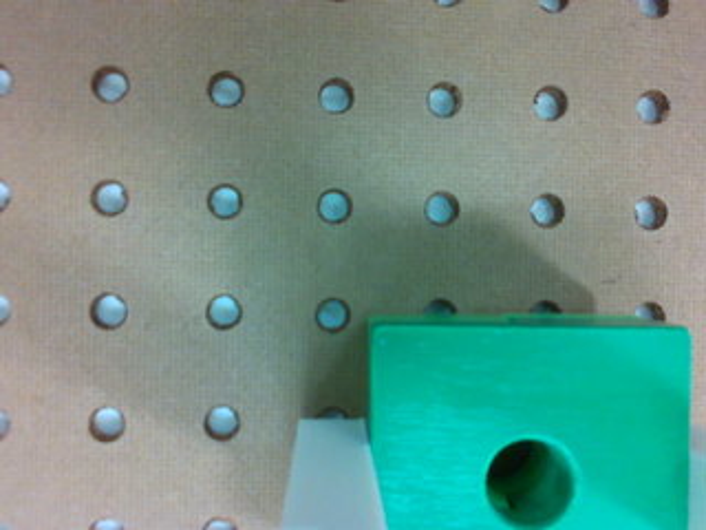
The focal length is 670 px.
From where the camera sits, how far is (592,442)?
4.78 inches

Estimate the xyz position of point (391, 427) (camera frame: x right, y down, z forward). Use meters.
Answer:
(0.007, 0.029, 0.122)

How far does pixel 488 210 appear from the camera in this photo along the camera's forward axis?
15.4 centimetres

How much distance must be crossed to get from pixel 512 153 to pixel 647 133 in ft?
0.10

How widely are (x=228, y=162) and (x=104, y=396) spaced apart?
0.188 feet

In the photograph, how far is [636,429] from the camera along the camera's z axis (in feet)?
0.40

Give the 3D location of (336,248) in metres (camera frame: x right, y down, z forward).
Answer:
(-0.004, -0.003, 0.151)

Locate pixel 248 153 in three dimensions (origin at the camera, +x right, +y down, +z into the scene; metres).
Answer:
(-0.023, -0.024, 0.149)

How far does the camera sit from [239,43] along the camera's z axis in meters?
0.15

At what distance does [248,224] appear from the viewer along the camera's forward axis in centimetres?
14.9

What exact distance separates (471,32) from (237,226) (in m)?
0.07

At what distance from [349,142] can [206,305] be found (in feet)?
0.16

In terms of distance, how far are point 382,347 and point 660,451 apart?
5.3cm

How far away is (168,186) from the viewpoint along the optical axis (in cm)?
14.8

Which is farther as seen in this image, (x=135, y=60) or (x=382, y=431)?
(x=135, y=60)

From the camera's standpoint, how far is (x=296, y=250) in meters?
0.15

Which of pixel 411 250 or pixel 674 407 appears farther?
pixel 411 250

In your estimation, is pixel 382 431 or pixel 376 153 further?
pixel 376 153

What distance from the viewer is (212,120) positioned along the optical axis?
0.15 m

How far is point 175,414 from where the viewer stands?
149 millimetres

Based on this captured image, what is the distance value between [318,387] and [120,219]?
2.23 inches
